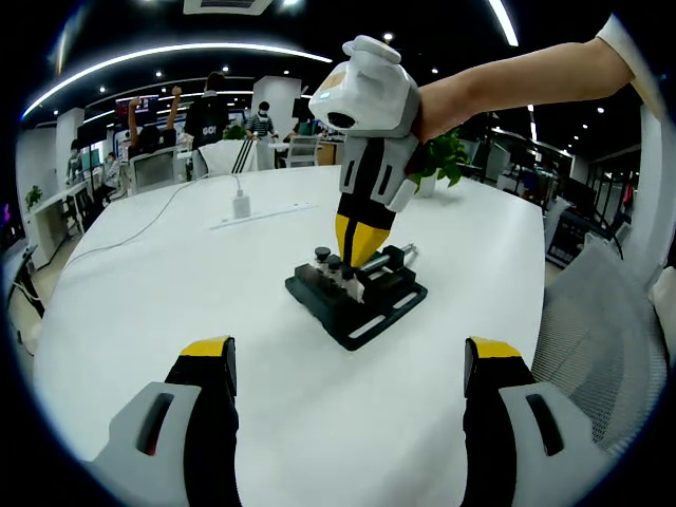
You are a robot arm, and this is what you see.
Prompt: For this image, determine the depth of pixel column 479, row 90. I need it in cm. Tell me briefly.
Response: 13.4 cm or so.

Prompt: For this image, determine the depth of the white power strip located at column 262, row 218. I need it in cm. Tell me briefly.
Response: 50.1 cm or so.

Prompt: For this image, determine the depth of the dark bench vise located at column 364, row 306. I need it in cm. Tell me briefly.
Response: 24.5 cm or so.

Prompt: For this image, determine the depth of pixel column 173, row 166. I need it in cm. Tell me briefly.
Response: 145.5 cm or so.

Prompt: For this image, determine the depth of pixel column 507, row 222. I need it in cm. Tell me briefly.
Response: 69.0 cm or so.

